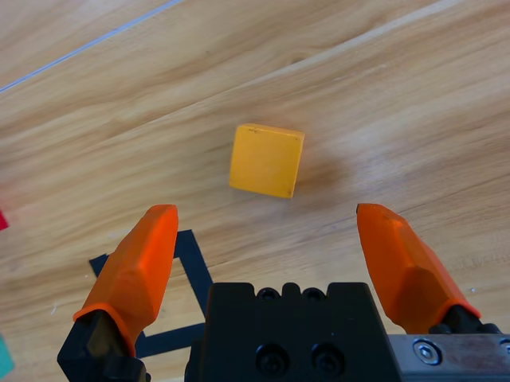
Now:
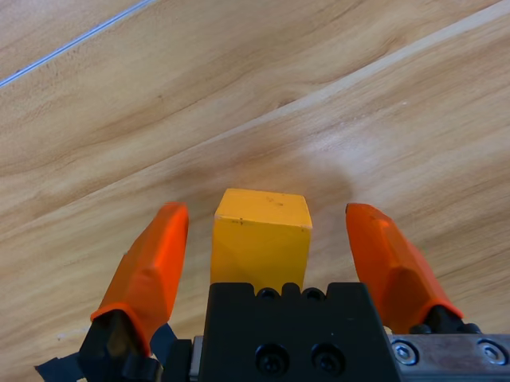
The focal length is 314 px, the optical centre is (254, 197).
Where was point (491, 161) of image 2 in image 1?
[449, 115]
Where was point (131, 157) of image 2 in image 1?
[182, 95]
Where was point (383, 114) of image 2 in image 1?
[367, 73]
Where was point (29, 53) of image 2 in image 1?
[124, 18]
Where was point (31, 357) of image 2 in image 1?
[87, 252]
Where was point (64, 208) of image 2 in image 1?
[130, 132]
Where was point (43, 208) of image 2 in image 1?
[115, 130]
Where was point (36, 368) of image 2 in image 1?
[89, 261]
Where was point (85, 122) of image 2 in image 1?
[154, 68]
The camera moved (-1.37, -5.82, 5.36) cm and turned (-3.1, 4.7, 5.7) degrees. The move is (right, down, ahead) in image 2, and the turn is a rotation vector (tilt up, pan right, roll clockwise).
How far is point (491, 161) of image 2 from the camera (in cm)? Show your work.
In image 1: (449, 115)
Lens distortion: small
With the camera's turn undone = (449, 115) rotated by (3.1, -4.7, -5.7) degrees = (408, 83)
Disparity in x = 408 - 491 = -83 px
Pixels from centre = 408 - 254 = 154 px
Depth = (focal length · move right - pixels from centre · move ahead) / disparity = (314 · (-1.37) - 154 · 5.36) / (-83) = (-430.18 - 825.44) / (-83) = -1255.62 / (-83) = 15.1 cm
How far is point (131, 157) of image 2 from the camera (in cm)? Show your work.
In image 1: (182, 95)
Lens distortion: small
With the camera's turn undone = (182, 95) rotated by (3.1, -4.7, -5.7) degrees = (141, 83)
Disparity in y = 83 - 157 = -74 px
Pixels from centre = 83 - 197 = -114 px
Depth = (focal length · move down - pixels from centre · move ahead) / disparity = (314 · (-5.82) - (-114) · 5.36) / (-74) = (-1827.48 - (-611.04)) / (-74) = -1216.44 / (-74) = 16.4 cm
